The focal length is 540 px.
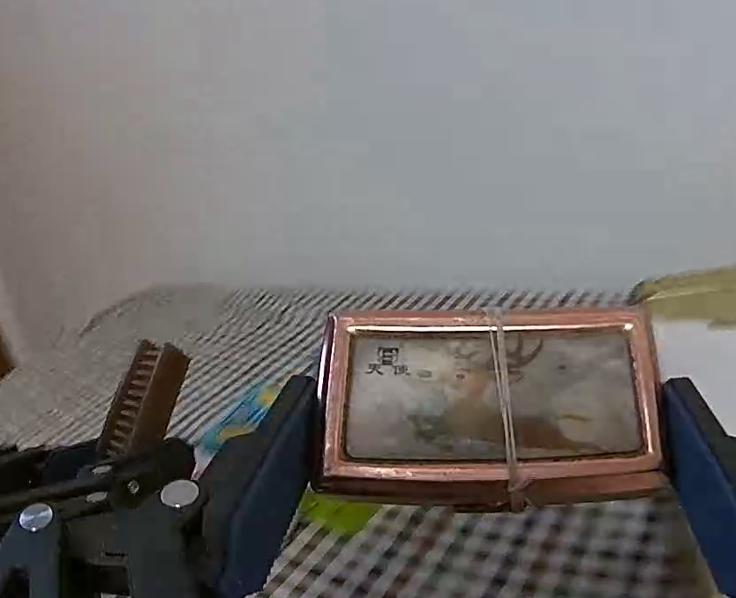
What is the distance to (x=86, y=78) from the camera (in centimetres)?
60.5

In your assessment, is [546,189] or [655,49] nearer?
[655,49]

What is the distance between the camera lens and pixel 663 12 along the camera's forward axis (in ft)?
0.973

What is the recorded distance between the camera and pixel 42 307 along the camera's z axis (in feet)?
3.163

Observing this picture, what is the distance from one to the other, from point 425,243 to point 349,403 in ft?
1.243

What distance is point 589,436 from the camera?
0.298ft

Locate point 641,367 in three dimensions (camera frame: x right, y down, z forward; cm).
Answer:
(5.1, 1.4, 9.4)

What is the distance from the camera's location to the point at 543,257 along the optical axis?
1.394ft

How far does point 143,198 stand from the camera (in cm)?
64.0

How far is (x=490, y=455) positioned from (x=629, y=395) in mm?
28

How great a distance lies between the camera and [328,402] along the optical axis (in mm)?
104

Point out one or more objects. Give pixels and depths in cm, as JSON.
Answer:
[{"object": "copper-rimmed case", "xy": [488, 401], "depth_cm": 9.8}]

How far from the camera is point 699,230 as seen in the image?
353mm

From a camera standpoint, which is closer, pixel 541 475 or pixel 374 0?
pixel 541 475

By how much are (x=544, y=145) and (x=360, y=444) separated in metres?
0.345

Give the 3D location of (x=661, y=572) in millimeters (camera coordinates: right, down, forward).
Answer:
(108, 114, 176)

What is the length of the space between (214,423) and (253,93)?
307 millimetres
